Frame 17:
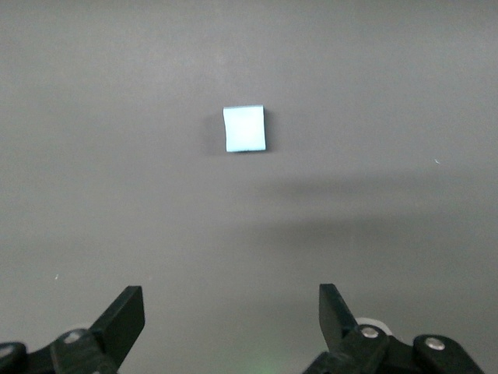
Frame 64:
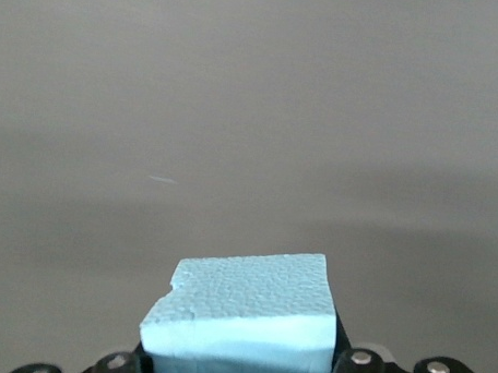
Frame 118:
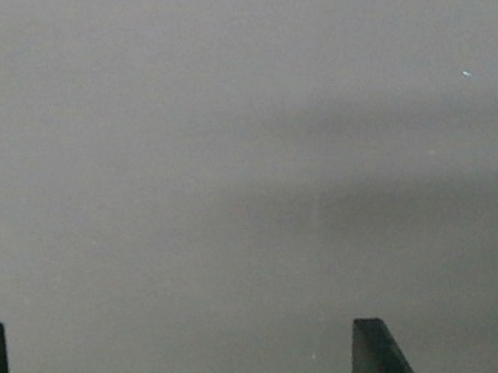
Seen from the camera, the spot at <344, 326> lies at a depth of 631 mm.
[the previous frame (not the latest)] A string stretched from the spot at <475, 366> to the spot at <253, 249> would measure 252 mm.
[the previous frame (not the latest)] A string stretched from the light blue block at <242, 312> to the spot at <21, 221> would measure 369 mm.
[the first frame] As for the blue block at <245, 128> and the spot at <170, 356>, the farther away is the spot at <170, 356>.
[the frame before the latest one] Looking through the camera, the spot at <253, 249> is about 401 mm away.
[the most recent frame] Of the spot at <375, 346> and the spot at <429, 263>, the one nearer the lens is the spot at <375, 346>.
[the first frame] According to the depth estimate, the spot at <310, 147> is 500 mm from the camera.
